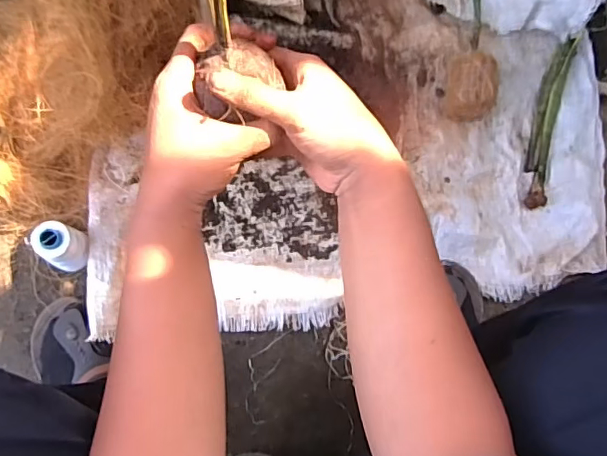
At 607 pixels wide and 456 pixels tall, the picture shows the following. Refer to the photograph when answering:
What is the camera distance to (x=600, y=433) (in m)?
0.361

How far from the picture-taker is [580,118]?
0.863 m

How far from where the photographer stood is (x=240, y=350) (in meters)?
0.733

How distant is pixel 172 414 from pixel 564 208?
0.706m

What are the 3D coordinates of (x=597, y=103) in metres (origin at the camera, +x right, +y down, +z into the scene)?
(0.482, -0.203, 0.871)

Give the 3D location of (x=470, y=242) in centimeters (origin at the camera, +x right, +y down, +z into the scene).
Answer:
(25.6, 2.3, 79.6)

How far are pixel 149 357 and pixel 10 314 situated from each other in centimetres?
45.8

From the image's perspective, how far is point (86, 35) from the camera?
59.5 centimetres

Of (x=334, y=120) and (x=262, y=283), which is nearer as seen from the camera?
(x=334, y=120)

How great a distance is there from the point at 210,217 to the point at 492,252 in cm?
43.9

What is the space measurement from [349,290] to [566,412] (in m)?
0.177

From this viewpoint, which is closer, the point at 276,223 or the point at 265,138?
the point at 265,138

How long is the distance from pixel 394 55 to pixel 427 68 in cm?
5.8

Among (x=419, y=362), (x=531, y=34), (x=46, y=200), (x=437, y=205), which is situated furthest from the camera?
(x=531, y=34)

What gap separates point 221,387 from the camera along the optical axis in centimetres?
38.3

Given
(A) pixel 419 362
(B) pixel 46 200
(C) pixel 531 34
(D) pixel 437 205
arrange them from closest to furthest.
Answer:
(A) pixel 419 362, (B) pixel 46 200, (D) pixel 437 205, (C) pixel 531 34

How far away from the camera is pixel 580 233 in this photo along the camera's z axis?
79.8cm

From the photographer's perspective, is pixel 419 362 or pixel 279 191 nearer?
pixel 419 362

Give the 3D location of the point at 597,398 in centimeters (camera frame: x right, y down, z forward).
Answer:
(20.8, 12.1, 36.3)

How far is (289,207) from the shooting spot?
784 millimetres

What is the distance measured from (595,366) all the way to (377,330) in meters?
0.155

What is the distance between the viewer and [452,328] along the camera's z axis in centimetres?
36.8

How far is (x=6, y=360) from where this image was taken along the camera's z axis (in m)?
0.687
